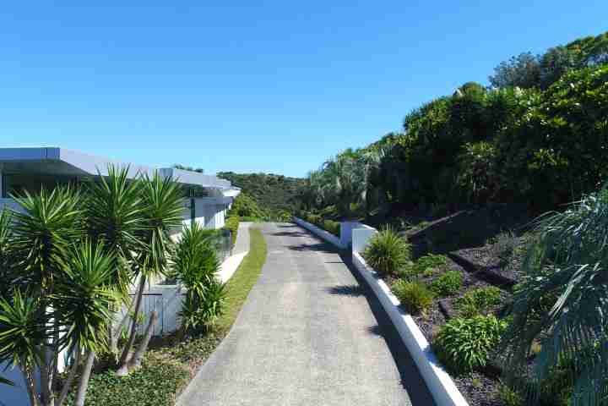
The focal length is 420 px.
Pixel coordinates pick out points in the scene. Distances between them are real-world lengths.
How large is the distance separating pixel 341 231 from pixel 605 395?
21.5 metres

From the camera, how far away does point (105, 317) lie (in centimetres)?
598

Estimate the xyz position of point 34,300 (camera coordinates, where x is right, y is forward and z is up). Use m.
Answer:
(-3.77, 5.82, -1.36)

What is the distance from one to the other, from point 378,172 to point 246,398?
803 inches

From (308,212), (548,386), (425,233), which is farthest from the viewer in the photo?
(308,212)

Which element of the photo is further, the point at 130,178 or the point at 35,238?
the point at 130,178

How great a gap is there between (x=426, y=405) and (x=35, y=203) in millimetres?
6608

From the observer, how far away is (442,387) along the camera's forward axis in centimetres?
637

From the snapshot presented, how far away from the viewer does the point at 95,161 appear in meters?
10.5

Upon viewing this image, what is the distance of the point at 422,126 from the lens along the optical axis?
77.6ft

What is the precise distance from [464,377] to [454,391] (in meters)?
0.61

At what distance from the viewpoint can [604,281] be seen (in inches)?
135

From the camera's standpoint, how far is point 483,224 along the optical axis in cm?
1535

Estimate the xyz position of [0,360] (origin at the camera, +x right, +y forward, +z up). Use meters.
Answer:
(-3.98, 5.46, -2.07)

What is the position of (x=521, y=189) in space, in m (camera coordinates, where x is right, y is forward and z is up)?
(7.17, 13.74, 0.46)

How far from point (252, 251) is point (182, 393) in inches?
653

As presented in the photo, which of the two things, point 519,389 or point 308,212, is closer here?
point 519,389

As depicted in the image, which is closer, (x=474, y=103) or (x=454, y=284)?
(x=454, y=284)

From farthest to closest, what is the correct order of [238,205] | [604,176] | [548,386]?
[238,205], [604,176], [548,386]

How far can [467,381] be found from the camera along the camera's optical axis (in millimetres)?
6504

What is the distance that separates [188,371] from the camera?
787cm

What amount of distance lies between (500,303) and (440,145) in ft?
50.0

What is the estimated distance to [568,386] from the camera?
17.6 feet
